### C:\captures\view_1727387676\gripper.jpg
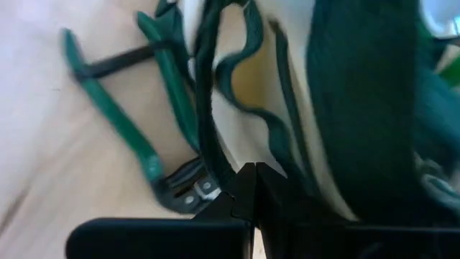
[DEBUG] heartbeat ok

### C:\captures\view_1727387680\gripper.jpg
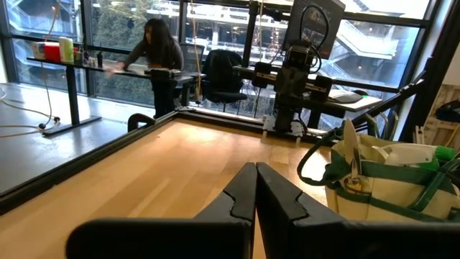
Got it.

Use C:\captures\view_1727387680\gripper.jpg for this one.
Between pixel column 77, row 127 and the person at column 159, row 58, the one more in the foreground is the person at column 159, row 58.
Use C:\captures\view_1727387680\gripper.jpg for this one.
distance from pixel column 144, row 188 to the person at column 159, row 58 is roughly 213.2cm
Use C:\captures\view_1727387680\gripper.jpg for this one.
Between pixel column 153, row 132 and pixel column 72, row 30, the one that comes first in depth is pixel column 153, row 132.
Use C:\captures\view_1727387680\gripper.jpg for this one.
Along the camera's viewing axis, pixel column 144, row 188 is 41.5cm out.
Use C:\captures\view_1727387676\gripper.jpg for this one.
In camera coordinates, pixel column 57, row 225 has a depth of 11.9cm.
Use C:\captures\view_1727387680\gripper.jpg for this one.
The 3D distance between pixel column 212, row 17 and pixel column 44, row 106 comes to 275.4cm.
